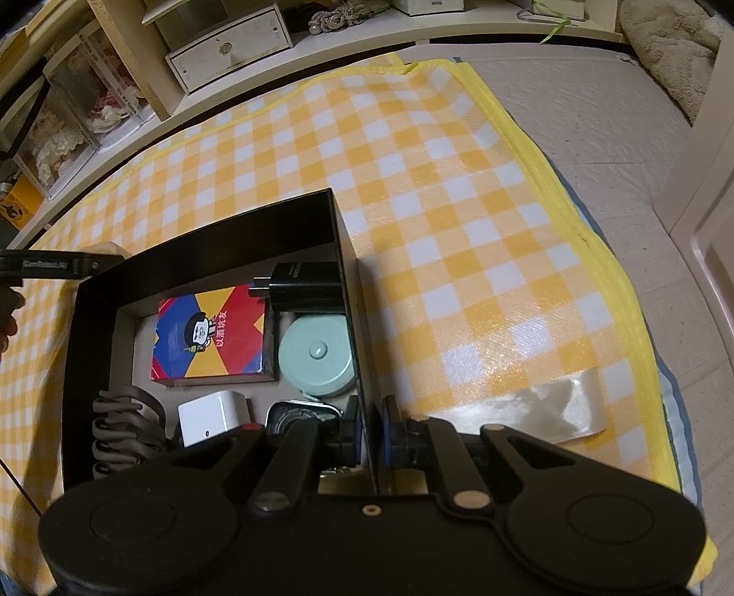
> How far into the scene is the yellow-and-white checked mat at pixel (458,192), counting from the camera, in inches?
8.7 in
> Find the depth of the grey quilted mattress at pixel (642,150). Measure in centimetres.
23.8 cm
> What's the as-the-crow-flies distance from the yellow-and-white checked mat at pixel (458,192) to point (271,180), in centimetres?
15.0 cm
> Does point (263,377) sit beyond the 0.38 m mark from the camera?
No
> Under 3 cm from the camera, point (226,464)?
No
